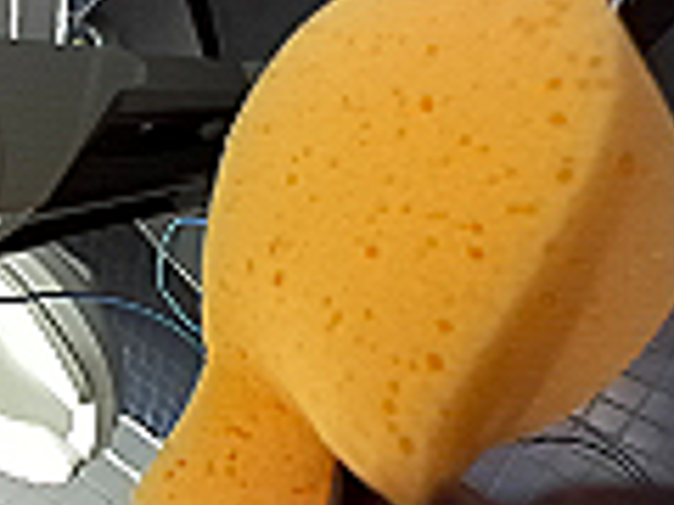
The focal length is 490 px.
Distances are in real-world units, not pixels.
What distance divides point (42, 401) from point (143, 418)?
1.525ft

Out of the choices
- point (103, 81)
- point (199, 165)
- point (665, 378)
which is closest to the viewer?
point (103, 81)

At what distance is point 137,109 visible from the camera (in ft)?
0.855

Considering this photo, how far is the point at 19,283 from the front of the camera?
1.944ft

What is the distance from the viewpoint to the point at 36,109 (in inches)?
8.32

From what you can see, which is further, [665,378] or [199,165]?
[665,378]

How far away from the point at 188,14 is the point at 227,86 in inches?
12.32

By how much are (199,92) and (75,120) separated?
0.293 feet

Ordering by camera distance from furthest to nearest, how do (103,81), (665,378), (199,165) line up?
(665,378) → (199,165) → (103,81)

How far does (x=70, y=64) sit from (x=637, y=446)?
2.837 ft

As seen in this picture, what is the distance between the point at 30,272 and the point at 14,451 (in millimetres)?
360

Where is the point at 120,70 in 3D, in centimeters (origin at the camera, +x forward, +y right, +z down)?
(25.6, -11.7, -9.9)

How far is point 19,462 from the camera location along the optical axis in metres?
0.739

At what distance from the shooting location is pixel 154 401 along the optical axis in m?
1.158

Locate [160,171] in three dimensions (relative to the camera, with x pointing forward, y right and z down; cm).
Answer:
(27.6, -10.2, -4.7)

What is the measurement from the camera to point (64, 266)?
0.606m

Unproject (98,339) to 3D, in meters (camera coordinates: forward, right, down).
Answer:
(0.652, -0.331, 0.121)

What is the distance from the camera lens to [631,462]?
0.738m

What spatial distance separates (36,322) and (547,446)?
76.4 centimetres

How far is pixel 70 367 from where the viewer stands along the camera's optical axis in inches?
24.38

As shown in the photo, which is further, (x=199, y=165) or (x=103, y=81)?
(x=199, y=165)

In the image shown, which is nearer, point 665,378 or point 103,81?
point 103,81

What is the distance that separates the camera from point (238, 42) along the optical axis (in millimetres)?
567
